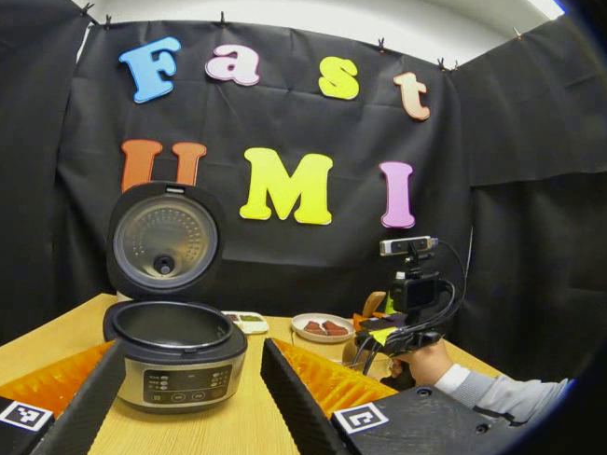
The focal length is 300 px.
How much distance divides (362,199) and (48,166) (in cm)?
117.5

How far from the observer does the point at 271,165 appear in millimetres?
1049

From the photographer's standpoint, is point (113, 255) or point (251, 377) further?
point (251, 377)

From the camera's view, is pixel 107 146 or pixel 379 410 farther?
pixel 107 146

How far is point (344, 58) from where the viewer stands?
3.738ft

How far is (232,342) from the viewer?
1.340 feet

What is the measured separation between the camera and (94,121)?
834 mm

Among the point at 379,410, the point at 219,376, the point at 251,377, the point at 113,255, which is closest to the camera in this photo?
the point at 379,410

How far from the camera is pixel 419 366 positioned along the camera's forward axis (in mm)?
363

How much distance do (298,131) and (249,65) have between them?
0.375 metres

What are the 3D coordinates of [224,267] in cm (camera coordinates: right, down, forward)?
(-27.0, 15.8, 99.7)

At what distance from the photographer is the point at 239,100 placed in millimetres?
1016

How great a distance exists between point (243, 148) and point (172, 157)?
25.9 cm

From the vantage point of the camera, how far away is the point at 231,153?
39.79 inches

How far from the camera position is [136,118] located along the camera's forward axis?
0.909m

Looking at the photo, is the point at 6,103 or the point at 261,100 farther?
the point at 261,100

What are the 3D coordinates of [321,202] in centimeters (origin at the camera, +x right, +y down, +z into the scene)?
(6.8, -10.1, 110.1)

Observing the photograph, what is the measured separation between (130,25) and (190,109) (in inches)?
24.23

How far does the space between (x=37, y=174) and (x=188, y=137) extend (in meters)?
0.577

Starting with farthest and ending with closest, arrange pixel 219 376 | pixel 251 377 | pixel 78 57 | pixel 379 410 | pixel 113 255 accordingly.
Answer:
pixel 78 57
pixel 251 377
pixel 113 255
pixel 219 376
pixel 379 410

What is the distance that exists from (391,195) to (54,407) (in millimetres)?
1186

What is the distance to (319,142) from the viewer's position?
3.616 feet

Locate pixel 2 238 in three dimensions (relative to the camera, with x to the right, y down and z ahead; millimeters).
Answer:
(-909, 54, 566)
